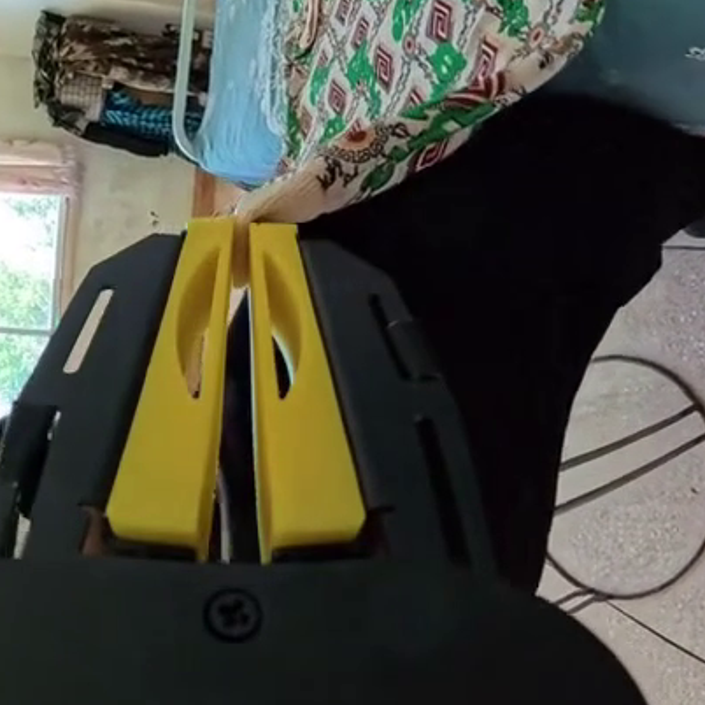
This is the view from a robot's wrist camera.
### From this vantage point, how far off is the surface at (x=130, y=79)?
91.9 inches.

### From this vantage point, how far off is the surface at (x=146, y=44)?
90.4 inches.

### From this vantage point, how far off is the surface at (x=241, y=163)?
46.0 inches.

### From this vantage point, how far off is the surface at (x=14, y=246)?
125.4 inches.

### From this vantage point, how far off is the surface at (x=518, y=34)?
13.3 inches.

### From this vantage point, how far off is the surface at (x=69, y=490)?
2.4 inches.

